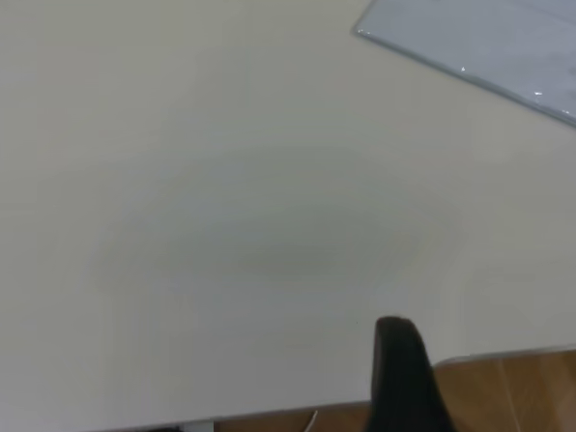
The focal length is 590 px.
The camera sees pixel (309, 329) at a depth of 47.6 centimeters.
Of pixel (407, 172) and the wooden floor at (515, 400), the one in front from the camera's view is pixel (407, 172).
Between the wooden floor at (515, 400) and pixel (309, 329), the distance is 102.5 centimeters.
Of pixel (196, 304) and the bag at (498, 32), the shallower in depth is pixel (196, 304).
